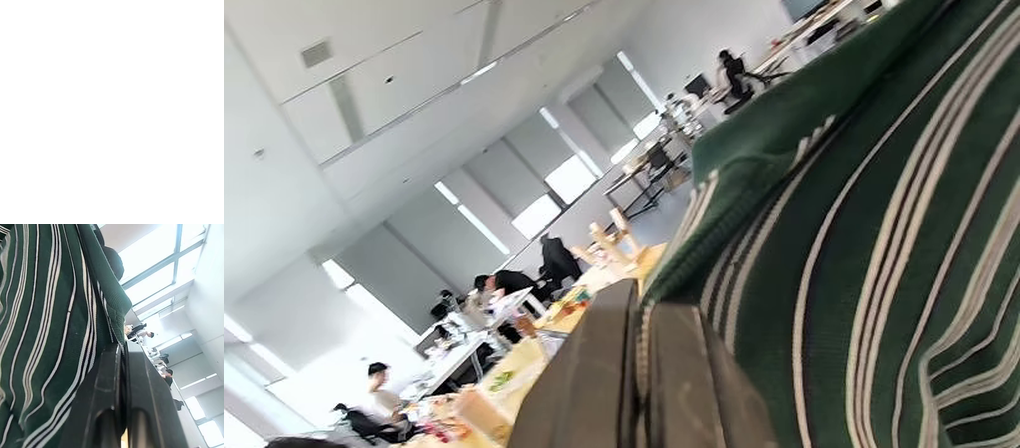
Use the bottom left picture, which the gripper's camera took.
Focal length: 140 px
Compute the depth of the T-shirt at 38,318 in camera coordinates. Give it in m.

roughly 0.123 m

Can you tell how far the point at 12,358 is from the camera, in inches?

roughly 5.2 in

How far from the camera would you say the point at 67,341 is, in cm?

roughly 10.9 cm

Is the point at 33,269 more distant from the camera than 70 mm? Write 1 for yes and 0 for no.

1

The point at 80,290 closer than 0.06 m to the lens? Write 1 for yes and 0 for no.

0

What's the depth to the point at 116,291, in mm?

roughly 106 mm

